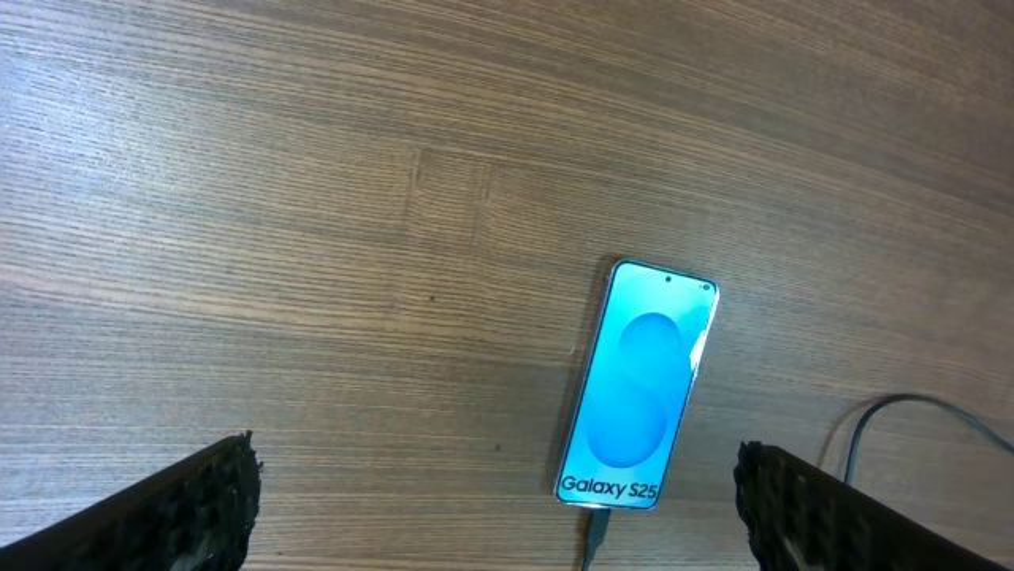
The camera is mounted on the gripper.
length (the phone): 14.5 centimetres
